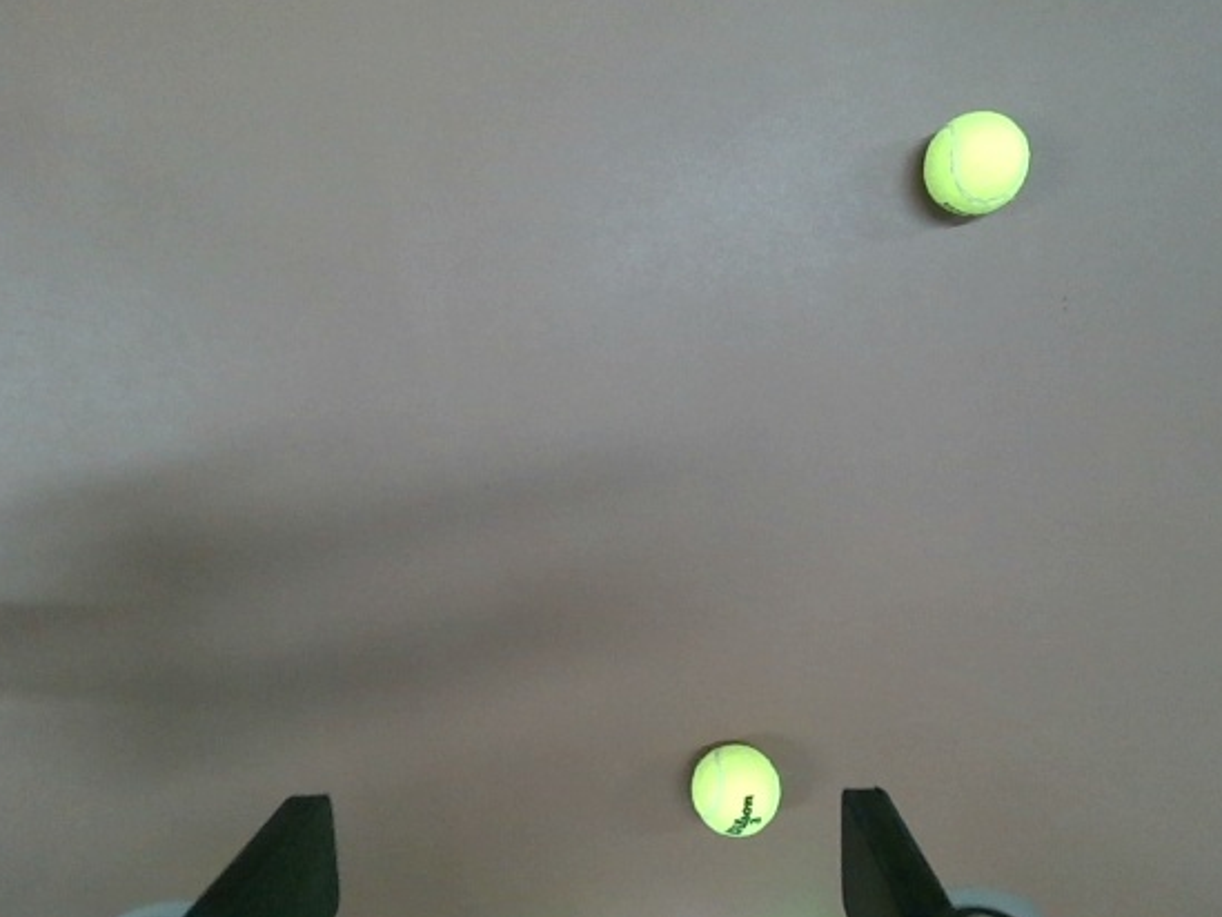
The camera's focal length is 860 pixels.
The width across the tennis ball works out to 7.0 cm.
